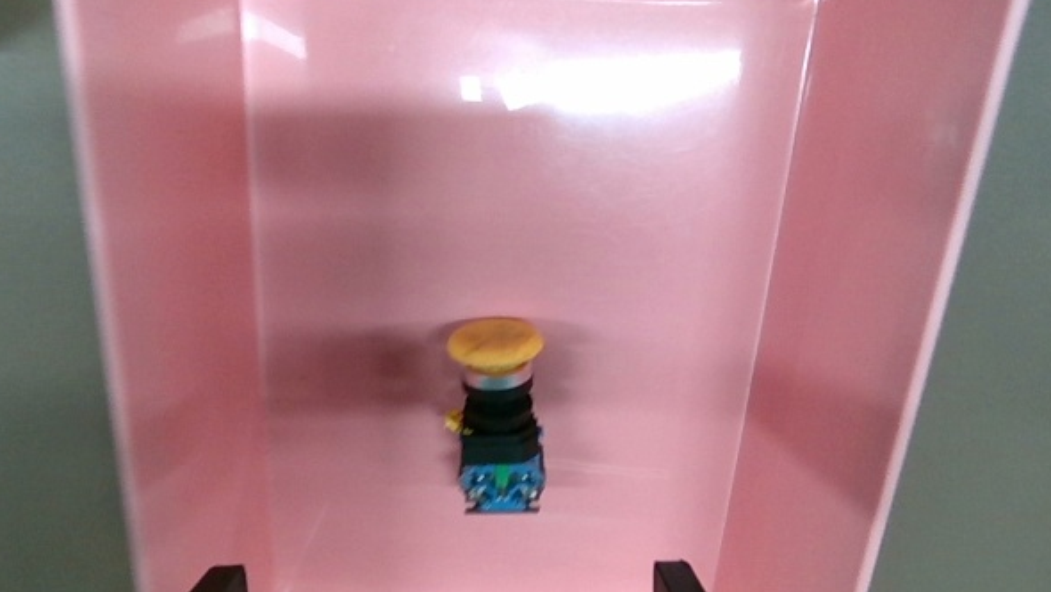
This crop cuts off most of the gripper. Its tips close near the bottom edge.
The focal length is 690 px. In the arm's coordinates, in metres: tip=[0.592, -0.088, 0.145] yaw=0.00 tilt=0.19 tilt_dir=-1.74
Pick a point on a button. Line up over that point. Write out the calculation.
Button: at (494, 412)
Going straight down, the gripper lands at: (477, 381)
Gap right in the image ≈ 0.007 m
Gap up in the image ≈ -0.014 m
Image right, in the arm's axes = (cos(yaw), sin(yaw)) = (cos(0.00), sin(0.00)) = (1.000, 0.000)
Image up, in the arm's axes = (-sin(yaw), cos(yaw)) = (0.000, 1.000)
Move = gap right × image right + gap up × image up = 0.007 × (1.000, 0.000) + (-0.014) × (0.000, 1.000) = (0.007, -0.014) m
Goal = tip + move = (0.592, -0.088) + (0.007, -0.014) = (0.599, -0.102) m
Length of the move = √(0.007² + (-0.014)²) = 0.016 m
Already lined up (within 0.02 m)? 0.016 < 0.02, so yes
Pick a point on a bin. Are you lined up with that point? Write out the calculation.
Bin: at (175, 252)
Going straight down, the gripper lands at: (477, 381)
Gap right in the image ≈ -0.103 m
Gap up in the image ≈ 0.060 m
Image right, in the arm's axes = (cos(yaw), sin(yaw)) = (cos(0.00), sin(0.00)) = (1.000, 0.000)
Image up, in the arm's axes = (-sin(yaw), cos(yaw)) = (0.000, 1.000)
Move = gap right × image right + gap up × image up = -0.103 × (1.000, 0.000) + 0.060 × (0.000, 1.000) = (-0.103, 0.060) m
Goal = tip + move = (0.592, -0.088) + (-0.103, 0.060) = (0.489, -0.028) m
Length of the move = √((-0.103)² + 0.060²) = 0.119 m
Lined up (within 0.02 m)? 0.119 ≥ 0.02, so no
